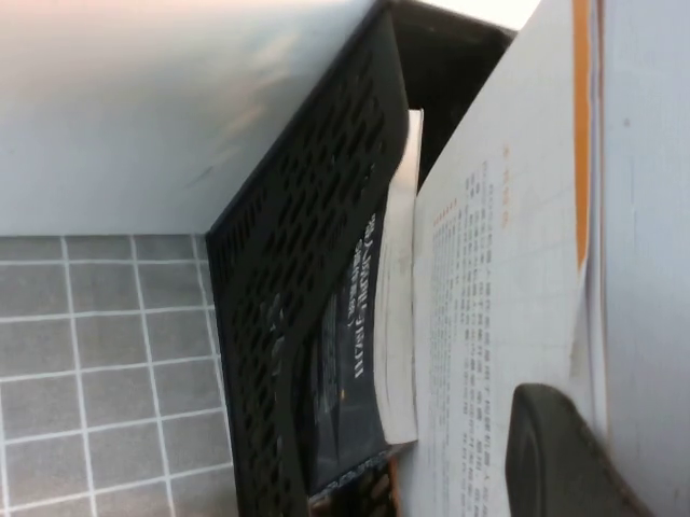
### how far is it point column 349, row 152 to point column 70, row 379
Report lengths in inches. No need to be exact. Digits only.
10

### Of point column 76, row 78 and point column 161, row 247, is the latter farther from the camera? Yes or no?
yes

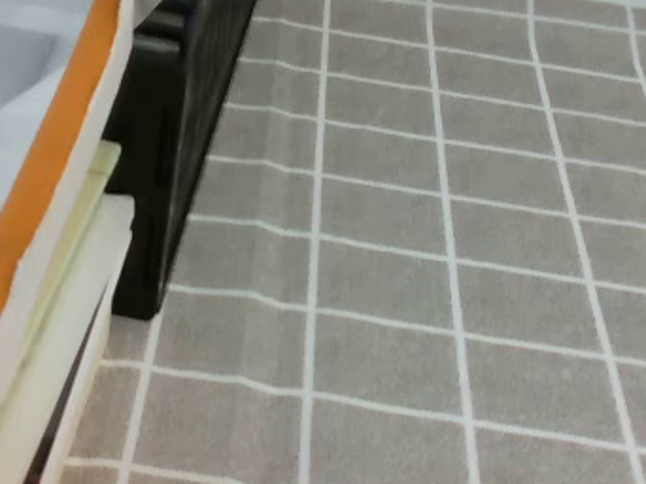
### how far is it point column 10, row 456 to point column 373, row 152
Report lengths in inches. No need to be exact. Digits only.
10

### Of point column 10, row 456 and point column 344, row 146, is the latter farther from the camera? Yes or no?
yes

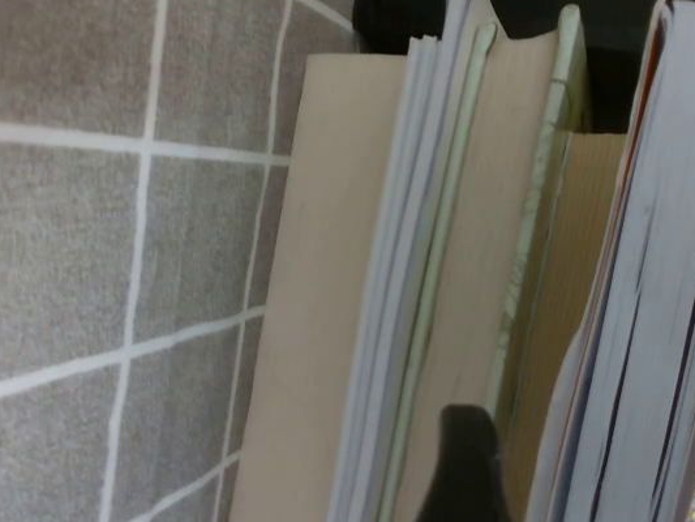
### how far is it point column 64, row 497 to point column 410, row 221
Report lengths in inches. No need to be exact. Digits only.
4

### Of point column 153, row 75 and point column 410, row 221, is the latter farther from the camera? Yes or no?
yes

